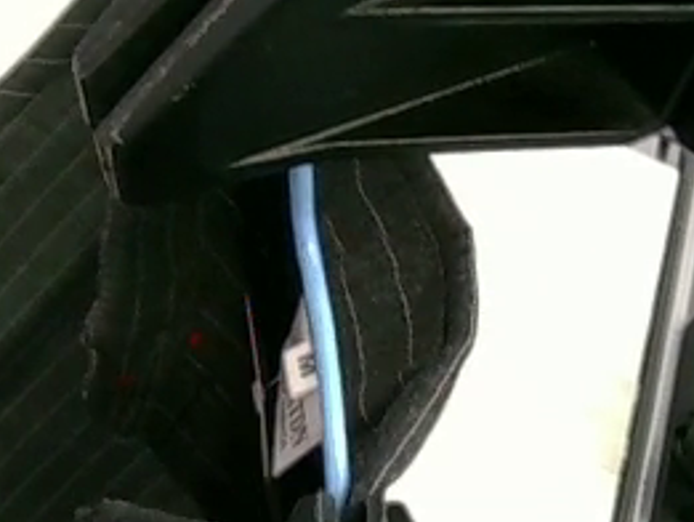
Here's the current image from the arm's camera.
**How long would a straight line from the spot at pixel (27, 25) to the spot at pixel (57, 150) be, in millimeters? No need to be exact. Just the number.**
367

**whether the spot at pixel (418, 334) is farther from the viewer than the spot at pixel (57, 150)**
No

**Could you tell me how far apart the spot at pixel (631, 275) and the spot at pixel (418, 334) really are, in millimeters? No need to be exact. Just the number.**
556

**How far apart, point to point, are the spot at pixel (538, 1) and the spot at pixel (671, 384), in millimeters? No need to be exact. Just the number.**
542

